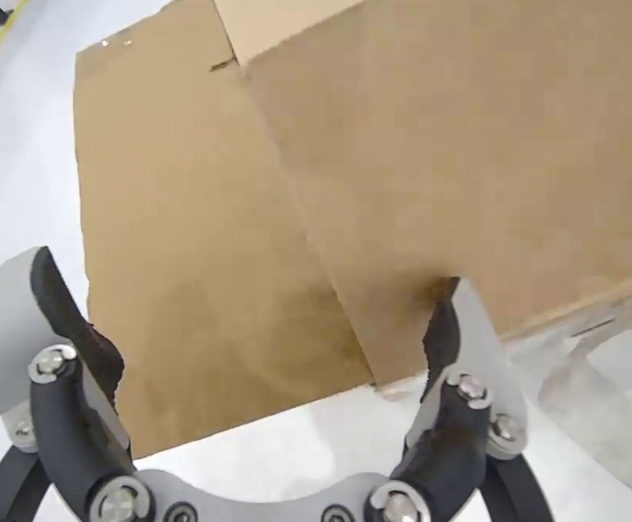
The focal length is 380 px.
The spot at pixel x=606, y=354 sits 0.267 meters from the camera.
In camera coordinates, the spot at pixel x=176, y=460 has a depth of 0.297 meters.
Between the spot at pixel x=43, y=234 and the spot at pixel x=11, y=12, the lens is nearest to the spot at pixel x=43, y=234.
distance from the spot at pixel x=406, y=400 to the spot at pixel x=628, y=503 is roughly 0.139 meters
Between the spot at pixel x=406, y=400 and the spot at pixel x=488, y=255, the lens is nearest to the spot at pixel x=488, y=255.
